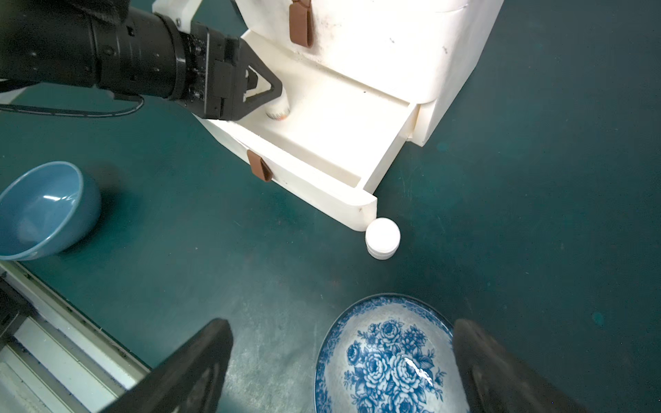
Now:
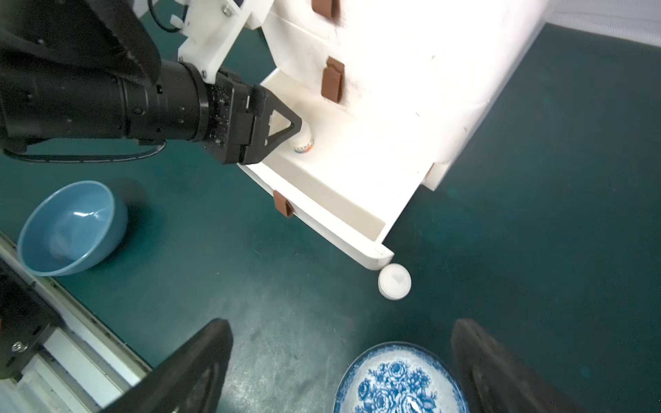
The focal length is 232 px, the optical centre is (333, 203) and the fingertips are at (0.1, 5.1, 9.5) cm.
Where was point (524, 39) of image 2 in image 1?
out of view
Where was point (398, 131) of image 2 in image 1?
[377, 75]
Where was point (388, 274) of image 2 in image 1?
[375, 230]
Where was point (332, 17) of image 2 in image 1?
out of view
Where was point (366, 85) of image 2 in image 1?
[336, 19]
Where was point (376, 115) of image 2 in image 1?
[352, 61]
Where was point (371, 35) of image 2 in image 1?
out of view
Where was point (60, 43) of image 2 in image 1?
out of view
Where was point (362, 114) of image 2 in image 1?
[338, 62]
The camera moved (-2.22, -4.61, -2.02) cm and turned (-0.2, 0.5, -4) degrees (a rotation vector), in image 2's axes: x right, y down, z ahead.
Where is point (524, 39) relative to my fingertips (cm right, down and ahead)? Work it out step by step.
Match in image 1: out of view, so can't triangulate
Depth by eye ≈ 14.7 cm
Right of the camera ≈ 12.1 cm
Down from the camera ≈ -9.7 cm
From the fingertips = (right, down, depth) − fingertips = (12.1, -9.7, 14.7) − (0.1, 5.1, 9.5) = (12.0, -14.8, 5.2) cm
Between the fingers? no
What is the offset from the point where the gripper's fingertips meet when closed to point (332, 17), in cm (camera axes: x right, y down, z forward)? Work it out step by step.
Match in image 1: out of view, so can't triangulate
Depth by eye ≈ 21.3 cm
Right of the camera ≈ -0.2 cm
Down from the camera ≈ -15.9 cm
From the fingertips = (right, down, depth) − fingertips = (-0.2, -15.9, 21.3) − (0.1, 5.1, 9.5) = (-0.3, -21.0, 11.8) cm
Between the fingers? no
